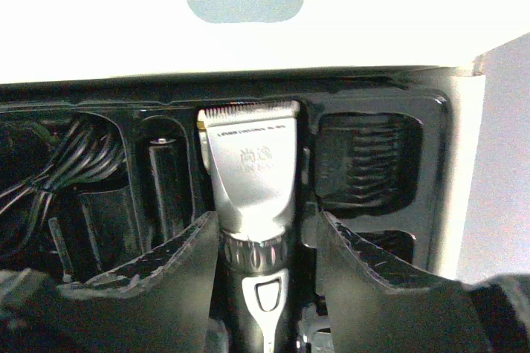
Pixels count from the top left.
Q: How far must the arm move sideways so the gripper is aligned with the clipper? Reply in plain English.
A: Measured left/right from the fingertips, the clipper sits 0.9 cm left.
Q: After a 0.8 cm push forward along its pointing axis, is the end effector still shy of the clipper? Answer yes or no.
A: yes
